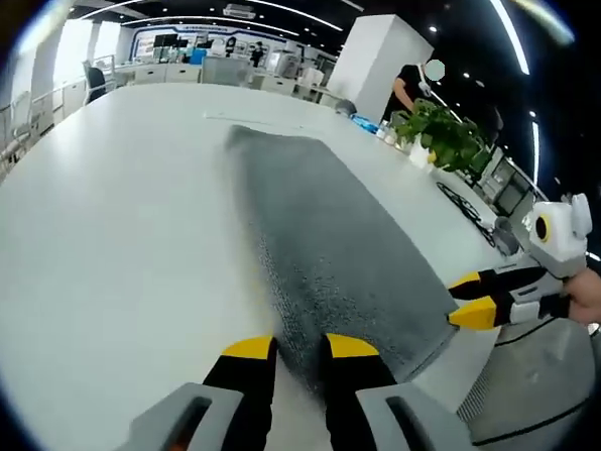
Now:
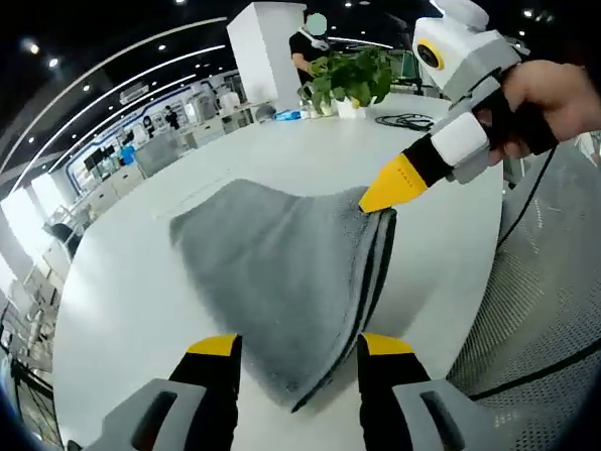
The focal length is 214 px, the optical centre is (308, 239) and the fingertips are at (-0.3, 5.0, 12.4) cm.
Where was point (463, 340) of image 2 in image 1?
[454, 411]
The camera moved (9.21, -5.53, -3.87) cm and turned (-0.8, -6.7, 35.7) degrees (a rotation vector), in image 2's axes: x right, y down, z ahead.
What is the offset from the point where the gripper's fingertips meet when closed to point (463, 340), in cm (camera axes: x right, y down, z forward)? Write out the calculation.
In image 1: (454, 411)
Lens distortion: too large to triangulate
Estimated depth ≈ 13.4 cm
Right of the camera ≈ 13.6 cm
Down from the camera ≈ 8.8 cm
From the fingertips = (right, down, depth) − fingertips = (13.6, 8.8, 13.4) − (-0.3, 5.0, 12.4) = (13.9, 3.8, 1.0) cm
Would closing now pinch that exact spot? no
